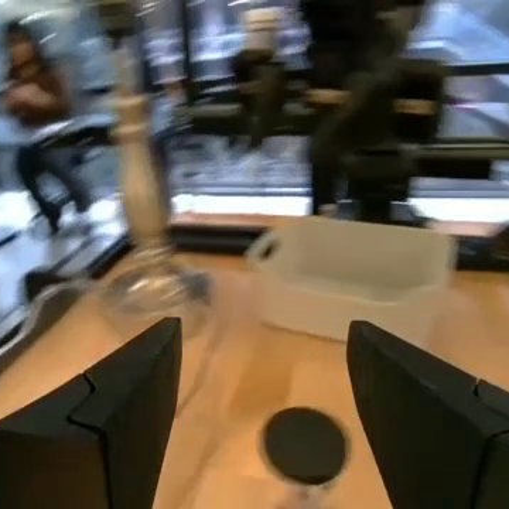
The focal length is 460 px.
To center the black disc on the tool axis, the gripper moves 0.034m to the right and 0.116m down.
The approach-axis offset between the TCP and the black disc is 0.093m.
